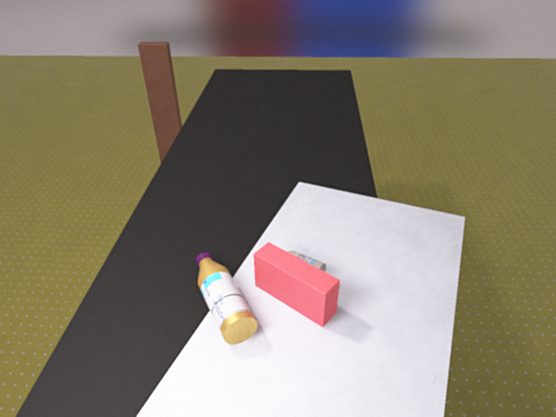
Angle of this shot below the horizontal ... 36 degrees
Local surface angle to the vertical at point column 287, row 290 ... 0 degrees
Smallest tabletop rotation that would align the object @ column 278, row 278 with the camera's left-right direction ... 39 degrees
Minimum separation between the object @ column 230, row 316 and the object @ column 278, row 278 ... 4.0 cm
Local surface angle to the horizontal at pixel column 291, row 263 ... 0 degrees
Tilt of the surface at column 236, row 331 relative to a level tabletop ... 90 degrees
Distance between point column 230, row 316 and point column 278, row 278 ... 10.9 cm
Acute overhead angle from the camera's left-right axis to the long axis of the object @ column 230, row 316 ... 64 degrees
